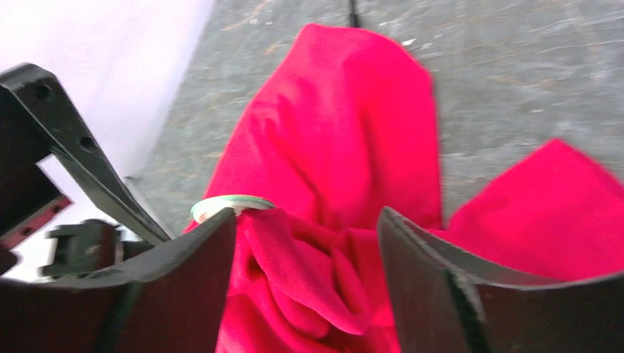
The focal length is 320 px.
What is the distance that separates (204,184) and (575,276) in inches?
17.80

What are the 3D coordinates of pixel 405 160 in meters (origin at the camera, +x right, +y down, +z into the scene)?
(0.085, -0.015, 0.287)

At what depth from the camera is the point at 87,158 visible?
18.4 cm

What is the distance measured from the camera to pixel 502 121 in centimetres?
24.4

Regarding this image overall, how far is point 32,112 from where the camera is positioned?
0.166 m

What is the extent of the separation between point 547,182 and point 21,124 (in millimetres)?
325

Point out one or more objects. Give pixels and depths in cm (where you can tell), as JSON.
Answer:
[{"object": "shirt", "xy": [331, 147], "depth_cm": 34.6}, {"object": "brooch", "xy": [231, 204]}]

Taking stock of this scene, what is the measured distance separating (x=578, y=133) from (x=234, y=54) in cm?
49.5

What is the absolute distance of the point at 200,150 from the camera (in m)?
0.538

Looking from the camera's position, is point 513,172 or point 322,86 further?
point 322,86

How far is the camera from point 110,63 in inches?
25.34

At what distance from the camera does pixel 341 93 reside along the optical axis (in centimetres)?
33.5

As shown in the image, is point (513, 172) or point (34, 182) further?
point (513, 172)

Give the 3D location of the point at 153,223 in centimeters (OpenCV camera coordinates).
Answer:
(-9.8, 2.8, 19.7)

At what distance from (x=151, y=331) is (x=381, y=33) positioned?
1.163 feet

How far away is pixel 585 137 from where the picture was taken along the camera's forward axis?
0.209 metres

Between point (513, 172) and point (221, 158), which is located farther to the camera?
point (221, 158)

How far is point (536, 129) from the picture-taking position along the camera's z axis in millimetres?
228
